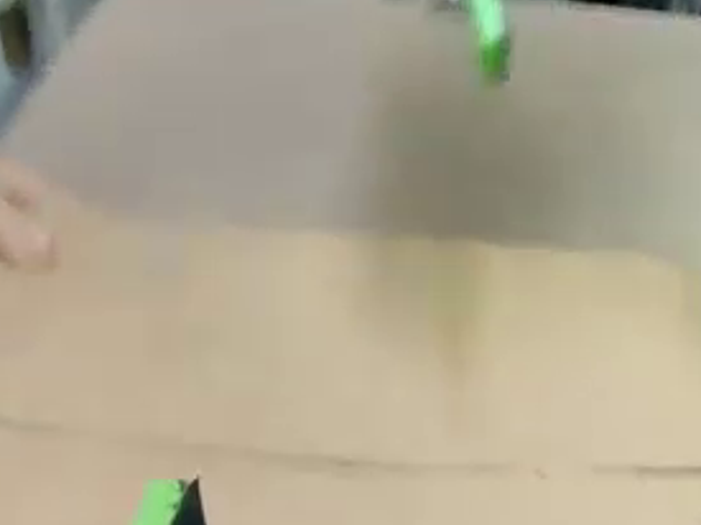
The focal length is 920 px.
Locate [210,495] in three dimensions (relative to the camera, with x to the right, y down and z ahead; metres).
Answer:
(-0.049, 0.081, 0.311)

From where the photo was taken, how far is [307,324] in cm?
36.8

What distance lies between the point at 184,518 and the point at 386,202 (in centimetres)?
45.7

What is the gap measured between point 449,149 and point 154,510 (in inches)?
20.09

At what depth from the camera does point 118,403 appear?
340 mm

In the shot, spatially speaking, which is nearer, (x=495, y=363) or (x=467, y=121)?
(x=495, y=363)

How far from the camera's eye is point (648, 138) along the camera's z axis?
2.051 ft

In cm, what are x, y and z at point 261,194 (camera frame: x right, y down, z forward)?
(-5.7, -4.3, 58.8)

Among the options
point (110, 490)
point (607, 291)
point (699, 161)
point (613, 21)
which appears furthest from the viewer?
point (613, 21)

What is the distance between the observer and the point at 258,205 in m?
0.579

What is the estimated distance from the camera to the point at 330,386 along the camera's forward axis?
346 millimetres

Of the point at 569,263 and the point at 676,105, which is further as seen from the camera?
the point at 676,105

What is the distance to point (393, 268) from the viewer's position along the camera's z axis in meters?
0.391

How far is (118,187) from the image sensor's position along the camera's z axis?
1.954 feet

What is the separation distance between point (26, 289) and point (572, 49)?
49.1 centimetres

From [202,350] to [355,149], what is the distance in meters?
0.289

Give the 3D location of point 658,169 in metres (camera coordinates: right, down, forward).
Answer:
(0.208, -0.062, 0.599)

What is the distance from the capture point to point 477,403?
0.337 meters

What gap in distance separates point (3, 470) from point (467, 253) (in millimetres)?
210

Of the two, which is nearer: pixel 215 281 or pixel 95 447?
pixel 95 447

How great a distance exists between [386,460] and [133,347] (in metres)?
0.112

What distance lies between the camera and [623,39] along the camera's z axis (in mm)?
731

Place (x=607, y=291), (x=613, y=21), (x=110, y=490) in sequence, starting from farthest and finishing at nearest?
1. (x=613, y=21)
2. (x=607, y=291)
3. (x=110, y=490)
